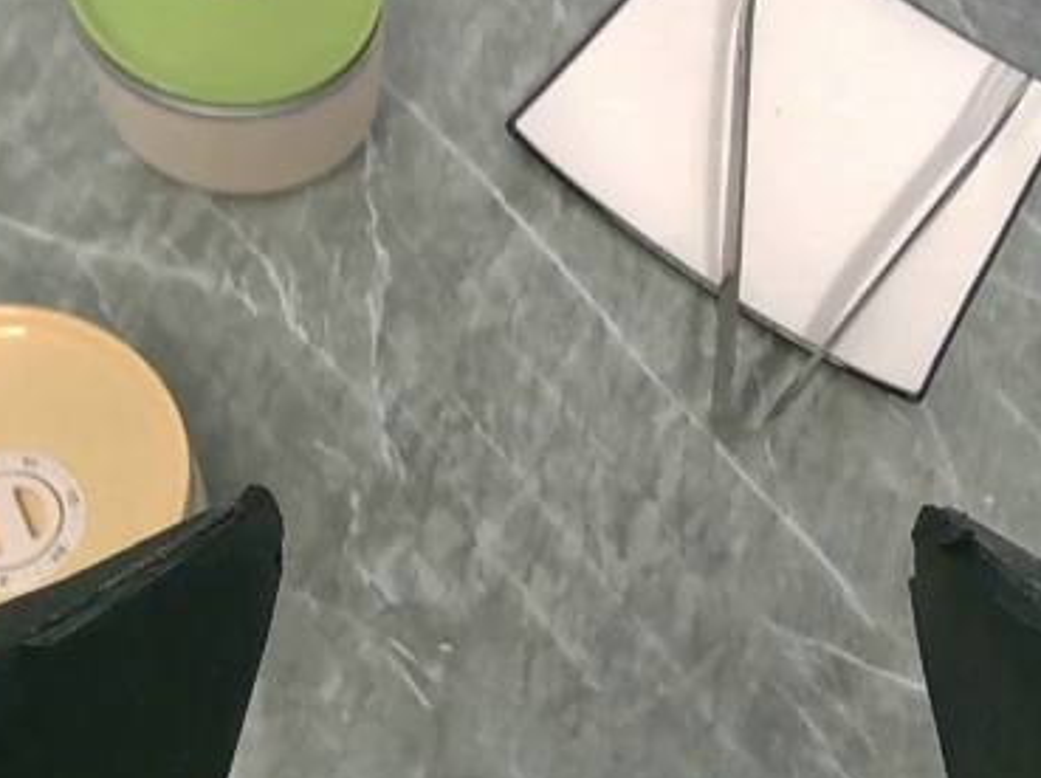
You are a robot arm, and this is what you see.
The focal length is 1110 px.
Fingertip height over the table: 28 cm
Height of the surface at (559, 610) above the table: 0 cm
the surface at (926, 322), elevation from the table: 2 cm
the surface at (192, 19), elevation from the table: 7 cm
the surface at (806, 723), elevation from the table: 0 cm
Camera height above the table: 42 cm
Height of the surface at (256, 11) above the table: 7 cm
